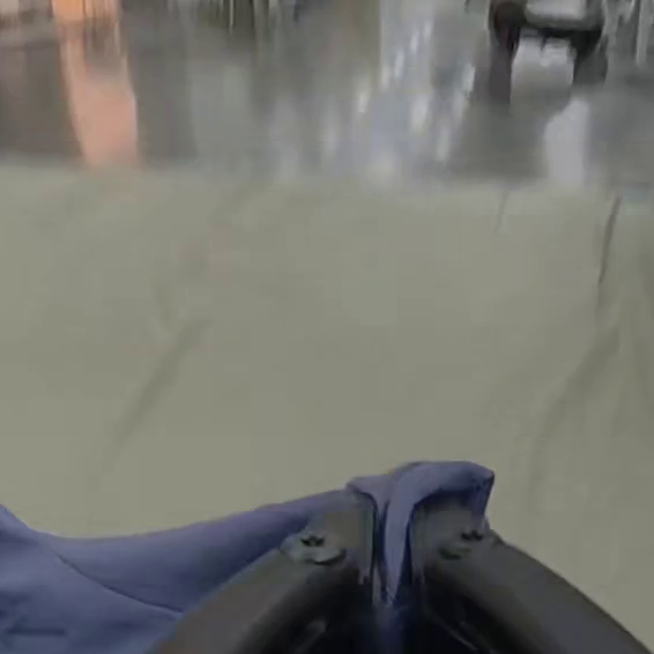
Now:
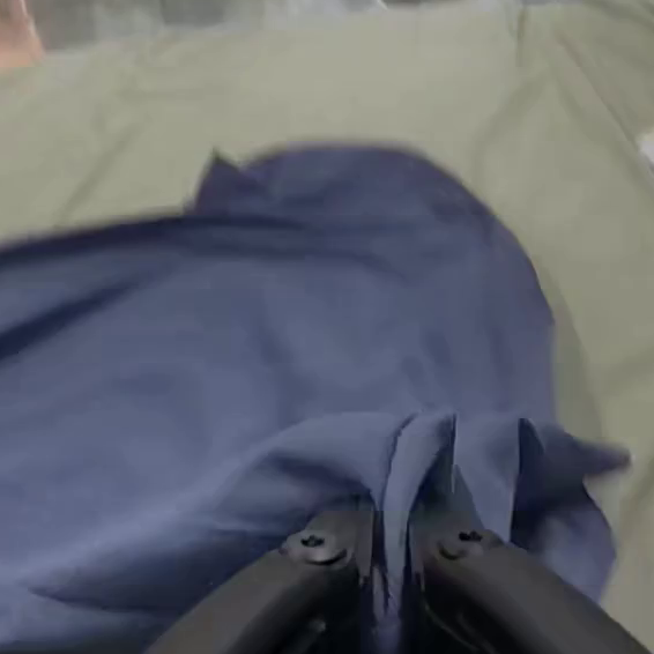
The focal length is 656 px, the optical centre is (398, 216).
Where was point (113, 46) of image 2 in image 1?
[195, 177]
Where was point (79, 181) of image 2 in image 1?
[136, 386]
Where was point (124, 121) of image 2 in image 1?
[189, 305]
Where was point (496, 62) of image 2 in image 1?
[576, 297]
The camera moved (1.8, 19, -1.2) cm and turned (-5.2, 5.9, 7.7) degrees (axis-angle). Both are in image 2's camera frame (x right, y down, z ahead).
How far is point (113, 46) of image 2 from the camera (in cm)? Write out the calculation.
Match in image 1: (195, 177)
Lens distortion: too large to triangulate
Estimated depth ~ 105.5 cm
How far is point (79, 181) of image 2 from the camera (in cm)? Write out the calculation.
Match in image 1: (136, 386)
Lens distortion: too large to triangulate
Estimated depth ~ 61.5 cm
